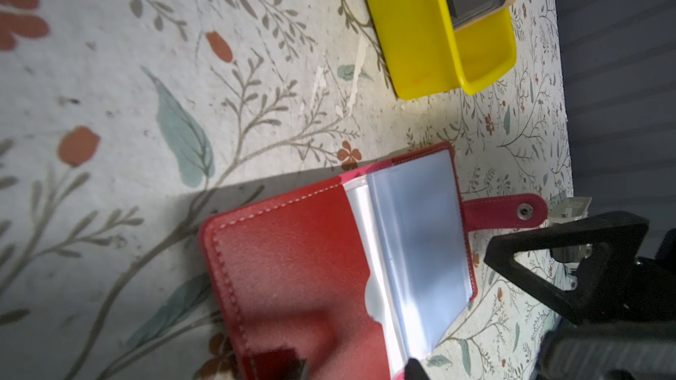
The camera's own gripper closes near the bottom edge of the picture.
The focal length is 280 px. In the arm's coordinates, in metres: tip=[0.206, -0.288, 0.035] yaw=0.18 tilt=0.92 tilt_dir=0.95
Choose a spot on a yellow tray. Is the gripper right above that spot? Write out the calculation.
Yellow tray: pixel (416, 33)
Going straight down, the gripper lands at: (323, 365)
Error right in the image ≈ 0.034 m
Error up in the image ≈ 0.133 m
Image right, in the arm's axes = (cos(yaw), sin(yaw)) = (cos(0.18), sin(0.18)) = (0.984, 0.179)
Image up, in the arm's axes = (-sin(yaw), cos(yaw)) = (-0.179, 0.984)
Move = error right × image right + error up × image up = 0.034 × (0.984, 0.179) + 0.133 × (-0.179, 0.984) = (0.010, 0.137) m
New position = tip + move = (0.206, -0.288) + (0.010, 0.137) = (0.216, -0.151) m
Length of the move = √(0.010² + 0.137²) = 0.137 m
Lined up (within 0.02 m)? 0.137 ≥ 0.02, so no
